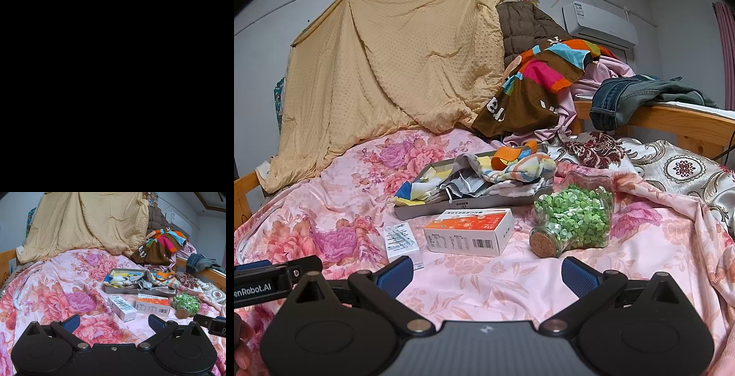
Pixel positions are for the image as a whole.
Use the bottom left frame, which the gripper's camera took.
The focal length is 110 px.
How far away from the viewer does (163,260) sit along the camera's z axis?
67.4 centimetres

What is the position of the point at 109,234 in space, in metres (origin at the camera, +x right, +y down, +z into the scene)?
(-0.045, -0.542, 0.933)

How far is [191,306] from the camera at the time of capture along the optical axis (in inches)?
13.51

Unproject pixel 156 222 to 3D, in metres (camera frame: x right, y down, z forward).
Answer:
(0.411, -0.664, 0.823)

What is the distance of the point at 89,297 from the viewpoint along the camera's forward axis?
381mm

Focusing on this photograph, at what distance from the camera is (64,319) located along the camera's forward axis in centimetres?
24.5

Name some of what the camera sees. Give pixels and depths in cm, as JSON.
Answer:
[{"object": "orange-white box", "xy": [153, 305], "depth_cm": 34.7}, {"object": "grey tray", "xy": [127, 291], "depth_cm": 47.0}, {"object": "white carton", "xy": [121, 308], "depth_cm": 33.2}, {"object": "yellow-blue cloth", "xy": [117, 278], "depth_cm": 53.8}, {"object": "beige quilt", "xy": [85, 224], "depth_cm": 84.2}, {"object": "striped cloth", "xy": [168, 281], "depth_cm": 41.0}]

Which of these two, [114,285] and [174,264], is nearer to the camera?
[114,285]

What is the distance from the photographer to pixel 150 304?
35.0 cm

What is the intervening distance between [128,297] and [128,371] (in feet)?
1.364

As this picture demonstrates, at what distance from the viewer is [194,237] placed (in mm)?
1915

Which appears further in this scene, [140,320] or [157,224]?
[157,224]

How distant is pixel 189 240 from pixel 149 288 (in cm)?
249.5

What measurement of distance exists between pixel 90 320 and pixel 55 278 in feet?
0.679

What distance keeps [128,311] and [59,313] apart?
0.199 meters

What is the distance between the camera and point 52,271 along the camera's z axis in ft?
1.446

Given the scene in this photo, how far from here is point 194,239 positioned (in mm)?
1937

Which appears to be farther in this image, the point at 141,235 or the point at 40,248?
the point at 141,235
